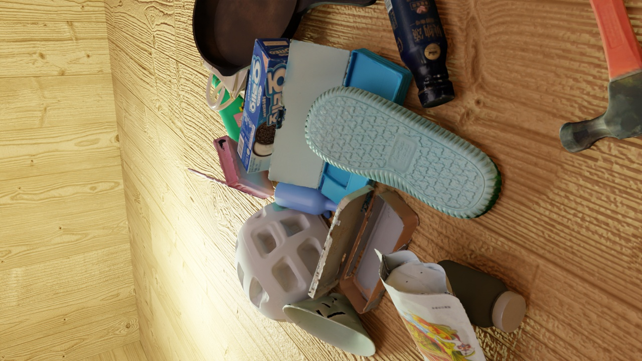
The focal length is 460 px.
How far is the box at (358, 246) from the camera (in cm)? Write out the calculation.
Opposite edges: (370, 186), (319, 297)
Real size ≈ 18.7 cm
Size in the image = √((370 - 319)² + (297 - 186)²) = 122 px
Distance = focal length × real size / size in the image = 460 × 18.7 / 122 = 70.5 cm
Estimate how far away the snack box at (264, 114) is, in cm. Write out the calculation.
Opposite edges: (273, 39), (253, 172)
Real size ≈ 21.2 cm
Size in the image = √((273 - 253)² + (172 - 39)²) = 134 px
Distance = focal length × real size / size in the image = 460 × 21.2 / 134 = 72.8 cm
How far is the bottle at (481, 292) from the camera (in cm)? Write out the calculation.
Opposite edges: (437, 263), (524, 298)
Real size ≈ 11.0 cm
Size in the image = √((524 - 437)² + (298 - 263)²) = 94 px
Distance = focal length × real size / size in the image = 460 × 11.0 / 94 = 53.8 cm
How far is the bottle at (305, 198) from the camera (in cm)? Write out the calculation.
Opposite edges: (274, 191), (336, 207)
Real size ≈ 11.1 cm
Size in the image = √((336 - 274)² + (207 - 191)²) = 64 px
Distance = focal length × real size / size in the image = 460 × 11.1 / 64 = 79.8 cm
